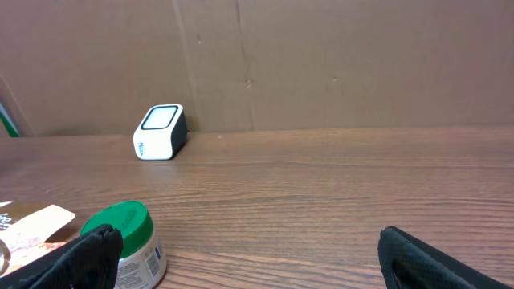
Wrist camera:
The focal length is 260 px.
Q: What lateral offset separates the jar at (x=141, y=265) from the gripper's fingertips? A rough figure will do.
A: 12 centimeters to the left.
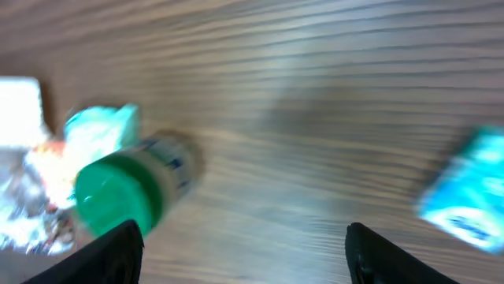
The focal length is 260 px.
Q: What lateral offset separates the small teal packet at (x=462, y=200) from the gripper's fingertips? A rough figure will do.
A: 13 centimeters to the right.
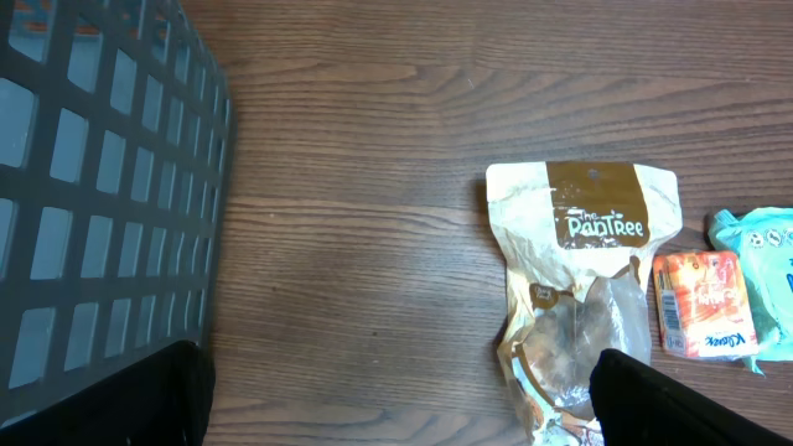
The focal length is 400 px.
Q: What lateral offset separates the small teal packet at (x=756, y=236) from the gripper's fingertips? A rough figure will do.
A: 27 centimeters to the right.
